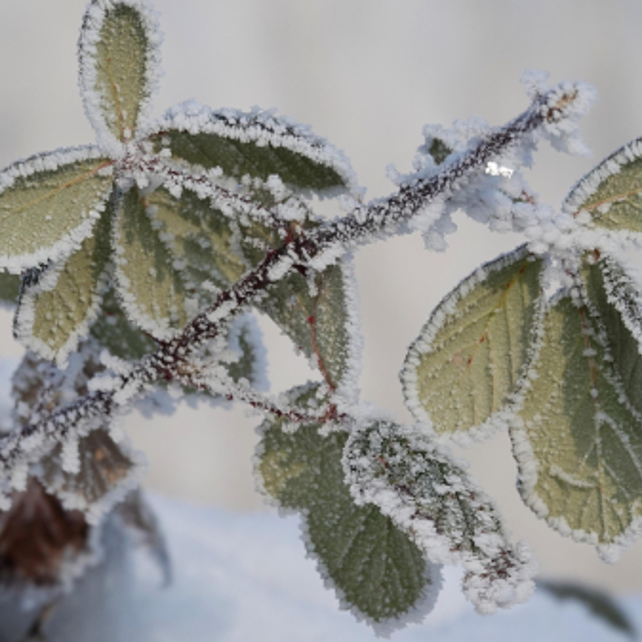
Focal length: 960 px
The distance from the camera to the leaf with serrated edge at (610,414) is 15.7cm.
The scene depth at the surface at (56,183) is 16.2cm.
The Euclidean distance from the leaf with serrated edge at (610,414) to the surface at (471,393) measures 2.3cm.
From the viewpoint of this photo, the surface at (477,370) is 15.6cm away.
A straight line from the surface at (511,402) to the surface at (477,370) would be 0.8cm long.
In this image, the depth of the surface at (511,402) is roughly 15.6cm.
